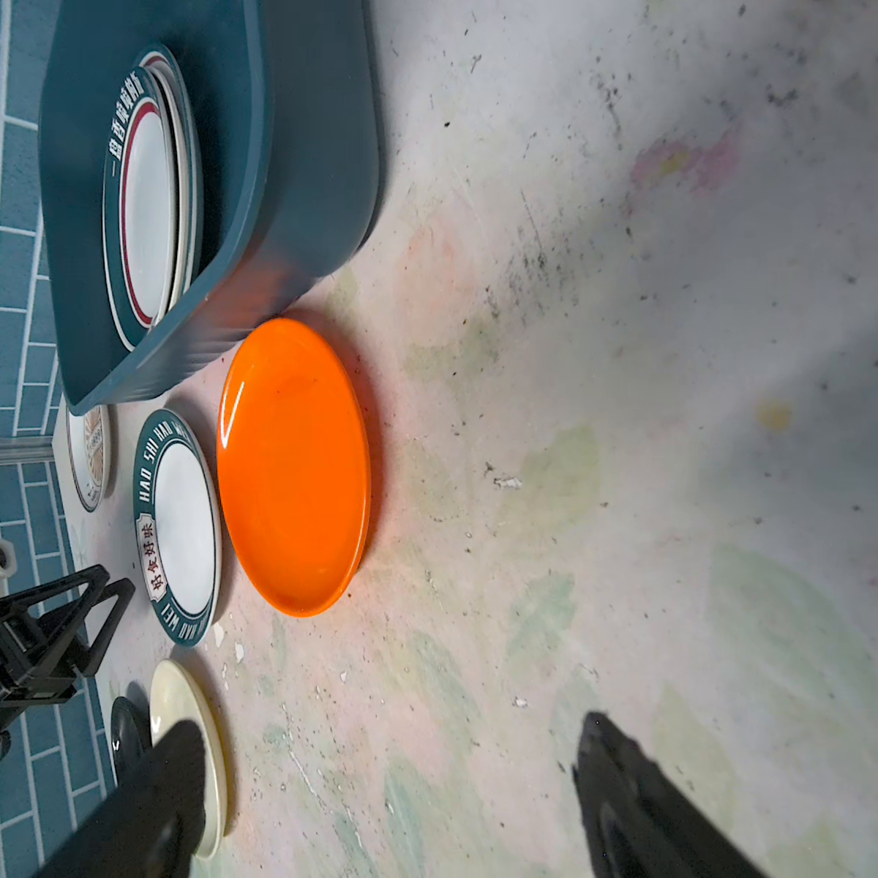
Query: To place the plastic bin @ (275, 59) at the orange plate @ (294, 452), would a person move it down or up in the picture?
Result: Down.
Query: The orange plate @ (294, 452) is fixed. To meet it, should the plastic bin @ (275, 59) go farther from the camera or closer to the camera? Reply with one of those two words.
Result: Farther.
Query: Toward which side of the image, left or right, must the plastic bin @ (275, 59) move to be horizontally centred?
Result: Right.
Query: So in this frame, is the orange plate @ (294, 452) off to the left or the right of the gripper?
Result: Left.
